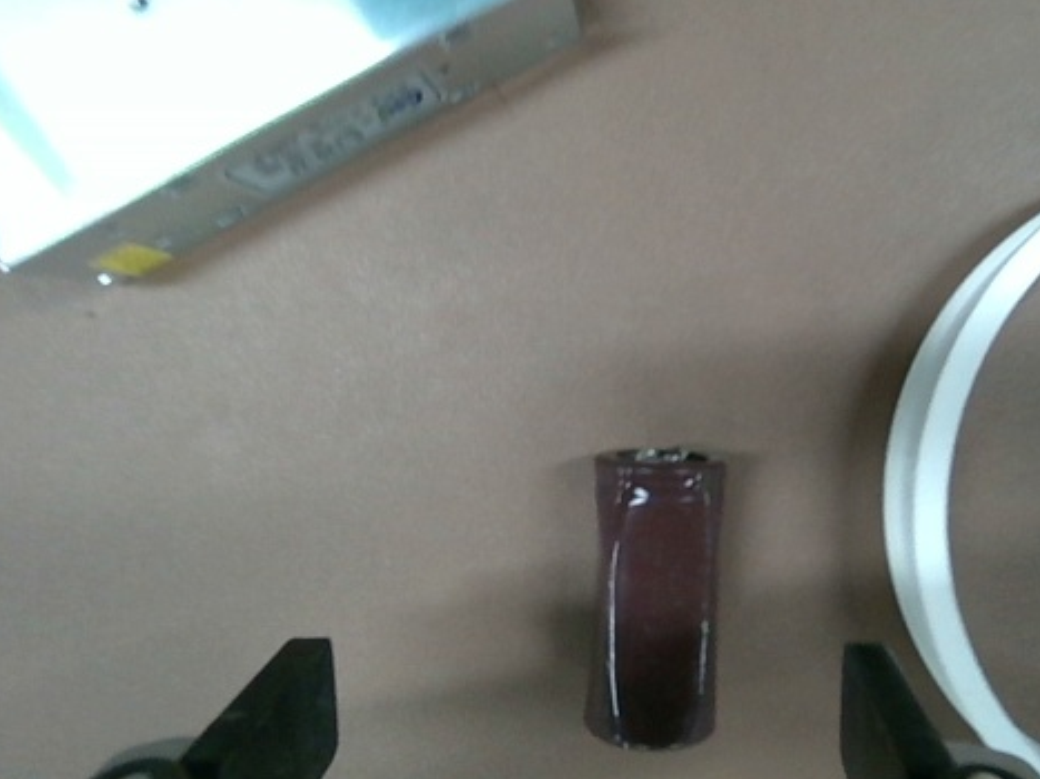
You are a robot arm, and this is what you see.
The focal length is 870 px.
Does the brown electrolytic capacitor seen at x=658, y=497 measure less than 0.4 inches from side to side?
Nope.

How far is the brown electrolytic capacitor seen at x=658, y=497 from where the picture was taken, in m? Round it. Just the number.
0.18

